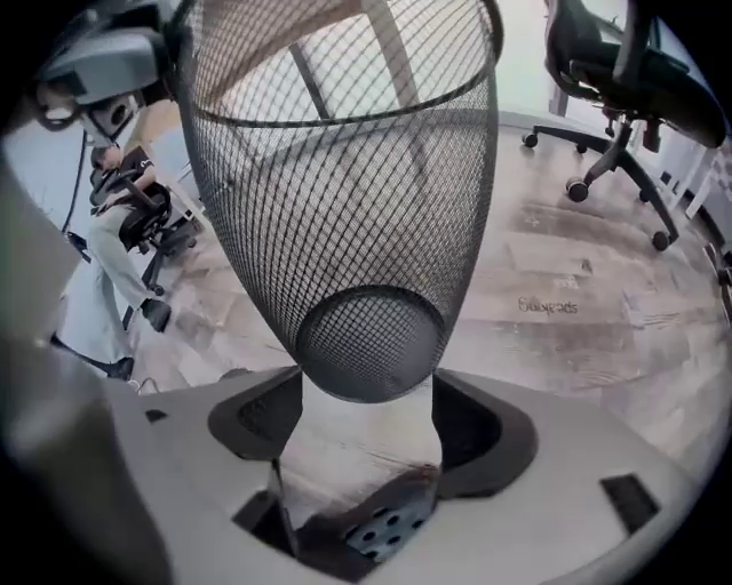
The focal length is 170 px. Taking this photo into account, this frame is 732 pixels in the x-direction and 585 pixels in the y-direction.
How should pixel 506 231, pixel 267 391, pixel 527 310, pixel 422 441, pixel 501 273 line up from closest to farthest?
pixel 267 391 → pixel 422 441 → pixel 527 310 → pixel 501 273 → pixel 506 231

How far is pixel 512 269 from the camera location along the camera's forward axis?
254mm

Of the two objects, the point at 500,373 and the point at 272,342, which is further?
the point at 272,342

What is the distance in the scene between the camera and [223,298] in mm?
421

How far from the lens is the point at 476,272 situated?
27.2 cm

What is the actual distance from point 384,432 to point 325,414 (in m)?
0.09

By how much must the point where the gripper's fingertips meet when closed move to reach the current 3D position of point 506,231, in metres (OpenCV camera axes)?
(0.288, -0.170, 0.186)

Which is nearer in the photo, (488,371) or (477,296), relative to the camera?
(488,371)

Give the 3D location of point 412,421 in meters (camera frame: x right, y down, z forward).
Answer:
(0.057, 0.179, 0.194)

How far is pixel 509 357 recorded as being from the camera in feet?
0.65

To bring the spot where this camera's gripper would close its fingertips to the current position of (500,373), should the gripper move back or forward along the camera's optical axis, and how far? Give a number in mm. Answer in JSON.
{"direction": "forward", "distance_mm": 85}

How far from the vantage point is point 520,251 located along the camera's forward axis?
26.4 centimetres

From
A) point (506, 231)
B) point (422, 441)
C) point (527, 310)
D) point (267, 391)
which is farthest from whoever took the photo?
point (506, 231)

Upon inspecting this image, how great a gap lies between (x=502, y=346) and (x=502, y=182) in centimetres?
44.8

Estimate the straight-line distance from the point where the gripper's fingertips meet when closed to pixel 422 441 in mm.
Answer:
182

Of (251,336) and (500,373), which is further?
(251,336)

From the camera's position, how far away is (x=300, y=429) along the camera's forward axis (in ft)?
0.72

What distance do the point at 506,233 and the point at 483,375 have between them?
27.7cm

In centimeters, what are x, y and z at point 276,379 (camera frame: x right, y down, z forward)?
(-4.1, 4.1, 6.5)

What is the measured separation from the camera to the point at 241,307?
37.9 centimetres

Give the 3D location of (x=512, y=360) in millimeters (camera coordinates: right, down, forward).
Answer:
(204, 104, 193)

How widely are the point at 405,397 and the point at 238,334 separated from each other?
38.1 centimetres

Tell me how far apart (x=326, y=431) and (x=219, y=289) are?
52.9 cm

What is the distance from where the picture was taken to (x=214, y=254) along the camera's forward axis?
596mm

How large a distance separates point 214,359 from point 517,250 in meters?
0.71

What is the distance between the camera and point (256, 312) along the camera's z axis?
357mm

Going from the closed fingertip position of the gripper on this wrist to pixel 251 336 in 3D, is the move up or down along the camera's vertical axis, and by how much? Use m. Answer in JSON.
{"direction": "down", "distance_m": 0.054}
